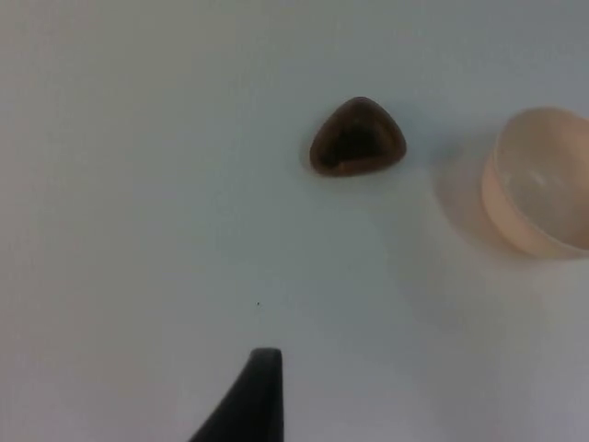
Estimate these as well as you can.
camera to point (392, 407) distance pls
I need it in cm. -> Roughly 43.6 cm.
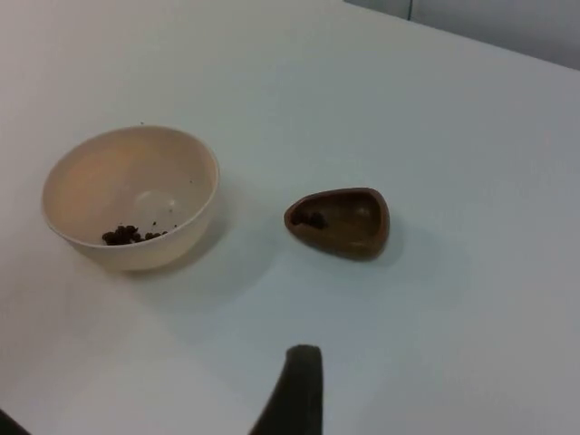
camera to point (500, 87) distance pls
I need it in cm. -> Roughly 65.3 cm.
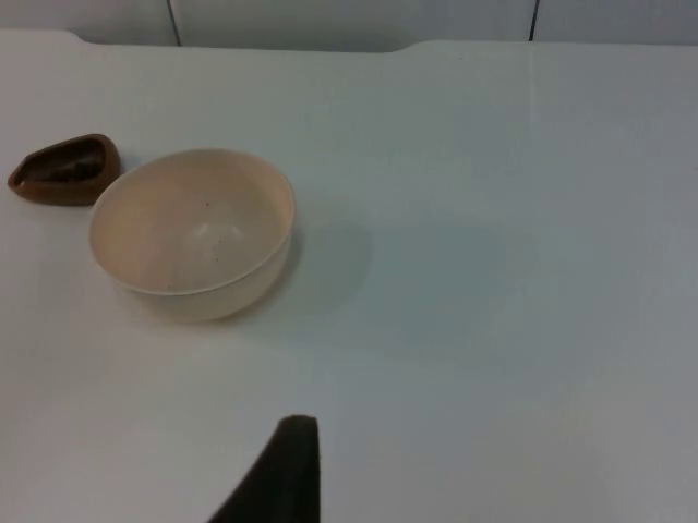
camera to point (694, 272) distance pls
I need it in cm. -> Roughly 49.7 cm.
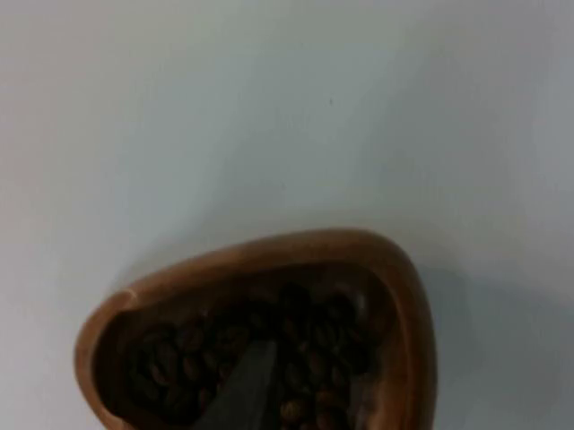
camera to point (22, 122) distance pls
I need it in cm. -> Roughly 16.5 cm.
